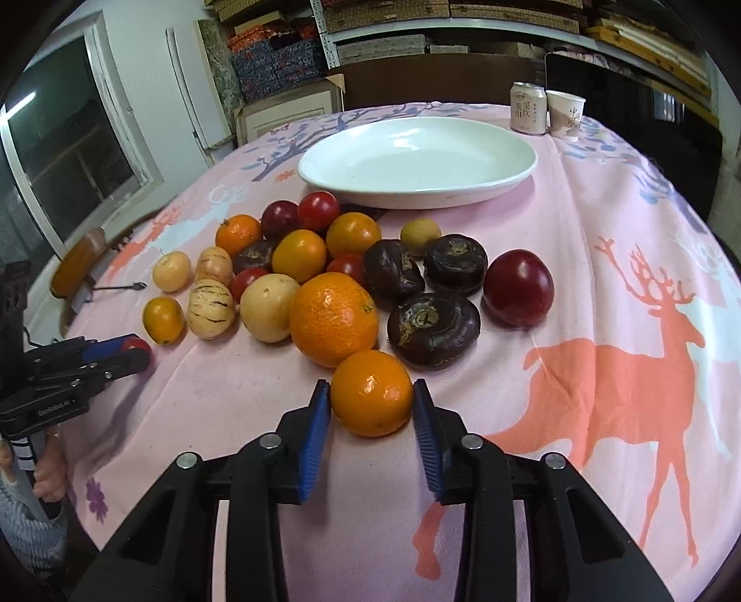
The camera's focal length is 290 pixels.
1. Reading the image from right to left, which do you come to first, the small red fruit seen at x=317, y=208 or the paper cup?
The paper cup.
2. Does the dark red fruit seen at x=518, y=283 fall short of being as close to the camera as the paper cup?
No.
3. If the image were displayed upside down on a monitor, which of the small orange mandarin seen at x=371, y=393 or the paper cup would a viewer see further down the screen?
The paper cup.
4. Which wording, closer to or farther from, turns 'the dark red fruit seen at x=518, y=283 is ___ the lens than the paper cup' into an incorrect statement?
Farther from.
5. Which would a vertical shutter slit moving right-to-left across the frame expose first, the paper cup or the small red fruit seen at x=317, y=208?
The paper cup.
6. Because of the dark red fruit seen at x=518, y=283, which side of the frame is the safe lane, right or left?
Left.
